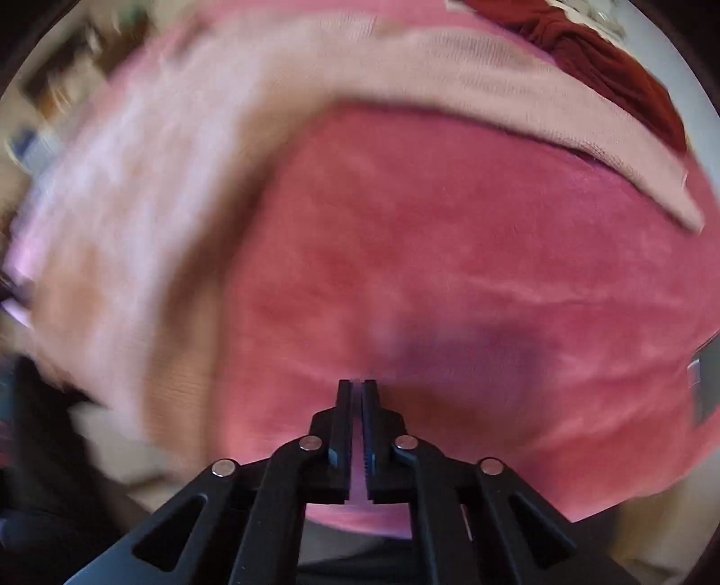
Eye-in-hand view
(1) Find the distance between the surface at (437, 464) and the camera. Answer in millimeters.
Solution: 62 mm
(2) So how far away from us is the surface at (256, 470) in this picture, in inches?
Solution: 2.5 in
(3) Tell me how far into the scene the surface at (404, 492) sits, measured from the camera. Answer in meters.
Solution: 0.060 m
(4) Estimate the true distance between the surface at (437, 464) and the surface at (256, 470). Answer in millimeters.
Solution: 49 mm
